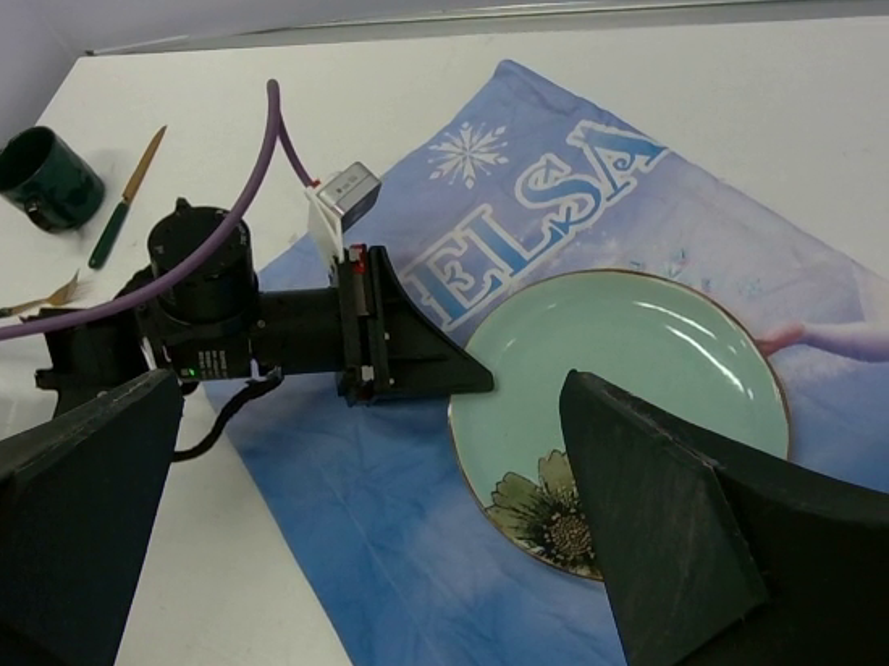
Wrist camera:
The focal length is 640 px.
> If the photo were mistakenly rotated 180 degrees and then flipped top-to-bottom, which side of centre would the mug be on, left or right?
right
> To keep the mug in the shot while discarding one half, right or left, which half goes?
right
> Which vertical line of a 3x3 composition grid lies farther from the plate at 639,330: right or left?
left
